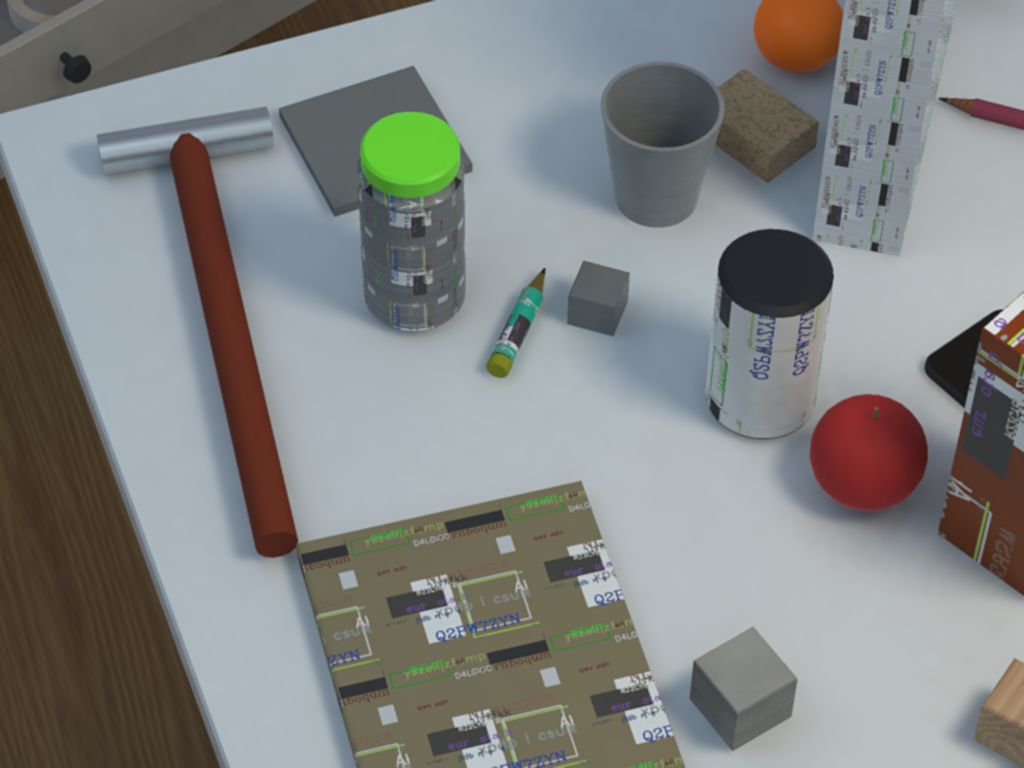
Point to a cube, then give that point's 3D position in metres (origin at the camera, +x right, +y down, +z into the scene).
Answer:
(598, 298), at (0.052, -0.052, 1.704)

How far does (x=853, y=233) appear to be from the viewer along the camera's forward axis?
175.9 cm

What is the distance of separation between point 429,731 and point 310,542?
0.14 metres

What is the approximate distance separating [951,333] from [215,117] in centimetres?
48.5

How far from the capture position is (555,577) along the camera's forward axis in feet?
5.24

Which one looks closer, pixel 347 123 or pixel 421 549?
pixel 421 549

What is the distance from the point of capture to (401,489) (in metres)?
1.65

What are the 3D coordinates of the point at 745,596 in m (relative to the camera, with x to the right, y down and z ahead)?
(0.133, 0.121, 1.607)

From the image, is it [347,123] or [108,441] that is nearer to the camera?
[108,441]

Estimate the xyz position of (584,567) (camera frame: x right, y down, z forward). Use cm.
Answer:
(4.1, 10.4, 160.2)

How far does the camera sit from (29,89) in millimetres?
2623

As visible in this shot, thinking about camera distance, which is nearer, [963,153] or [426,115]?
[426,115]

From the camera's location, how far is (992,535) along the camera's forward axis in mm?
1594

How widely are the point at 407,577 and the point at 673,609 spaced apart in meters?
0.15

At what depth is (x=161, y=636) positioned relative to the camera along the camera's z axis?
2.54m

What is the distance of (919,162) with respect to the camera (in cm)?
177.2

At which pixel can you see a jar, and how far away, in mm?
[412,221], 1639 mm

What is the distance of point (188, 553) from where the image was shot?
162.2 cm

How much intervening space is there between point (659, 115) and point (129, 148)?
33.7cm
